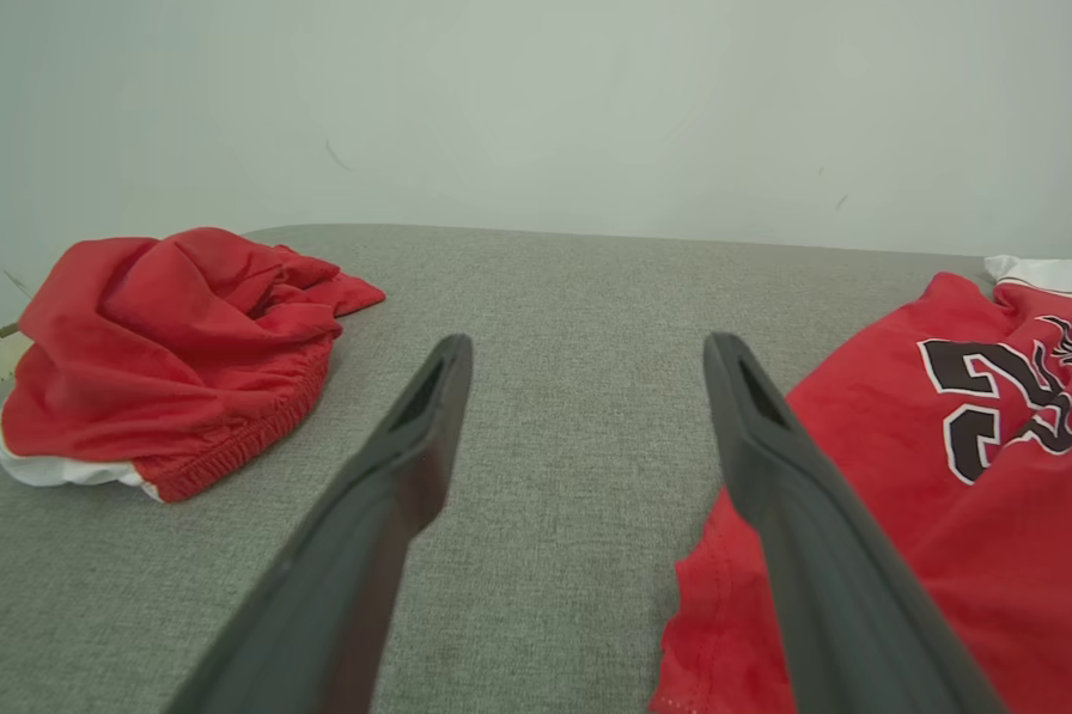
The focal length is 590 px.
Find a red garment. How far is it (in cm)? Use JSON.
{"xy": [178, 324], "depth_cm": 22.7}
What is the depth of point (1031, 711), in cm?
16.7
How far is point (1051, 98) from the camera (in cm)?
58.7
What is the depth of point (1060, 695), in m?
0.170
